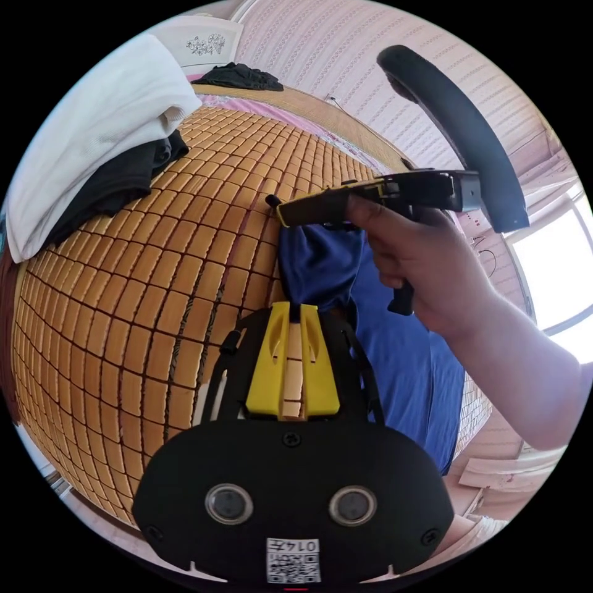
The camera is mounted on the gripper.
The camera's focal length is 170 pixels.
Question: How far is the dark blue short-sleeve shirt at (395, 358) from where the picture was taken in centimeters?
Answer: From the look of it, the dark blue short-sleeve shirt at (395, 358) is 23.2 centimeters from the camera.

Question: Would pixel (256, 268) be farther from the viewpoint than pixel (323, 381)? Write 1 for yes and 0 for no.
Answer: 1

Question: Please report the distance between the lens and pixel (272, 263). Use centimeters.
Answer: Relative to the camera, pixel (272, 263) sits at a depth of 19.1 centimeters.

